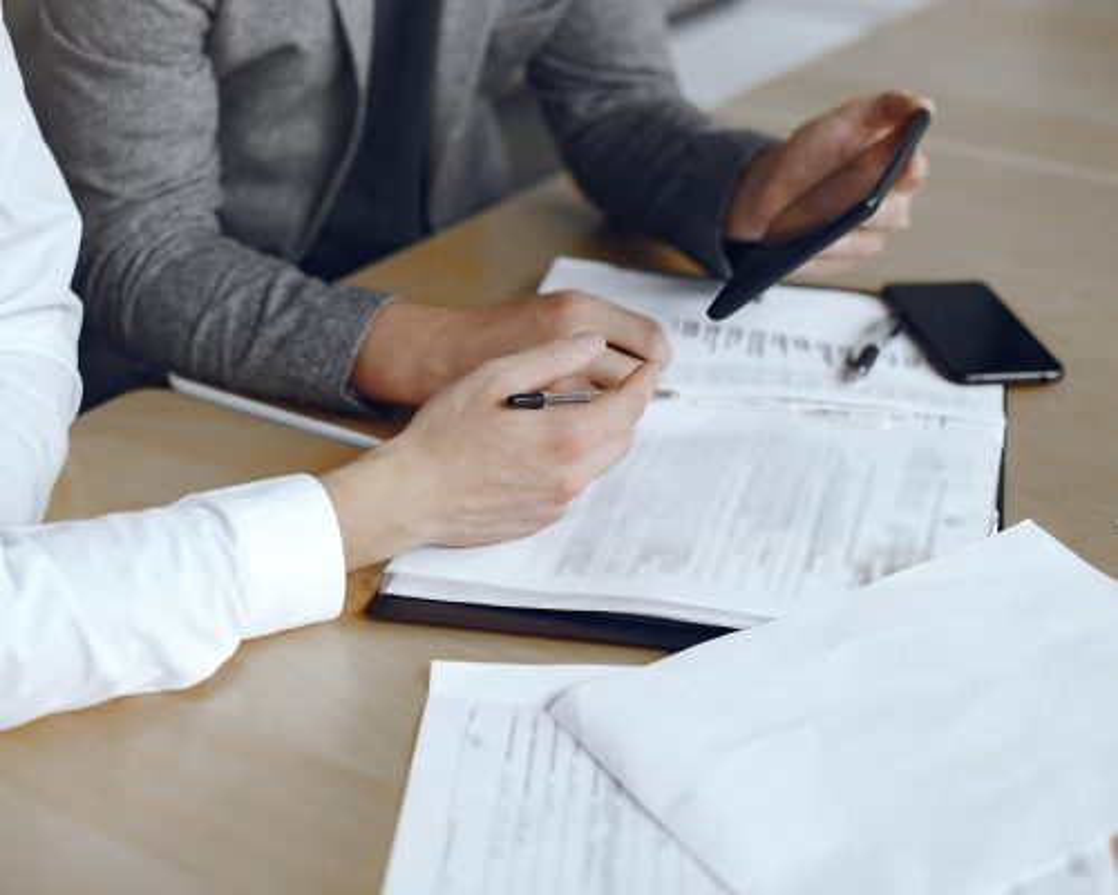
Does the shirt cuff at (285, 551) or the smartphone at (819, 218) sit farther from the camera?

The smartphone.

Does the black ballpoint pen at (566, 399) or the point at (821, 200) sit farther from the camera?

The point at (821, 200).

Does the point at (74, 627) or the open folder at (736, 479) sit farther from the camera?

The open folder at (736, 479).

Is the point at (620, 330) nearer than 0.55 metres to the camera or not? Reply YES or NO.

NO.

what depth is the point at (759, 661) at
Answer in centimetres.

Around 95.9 centimetres.

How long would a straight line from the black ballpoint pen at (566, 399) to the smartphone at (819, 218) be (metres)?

Around 0.255 metres.

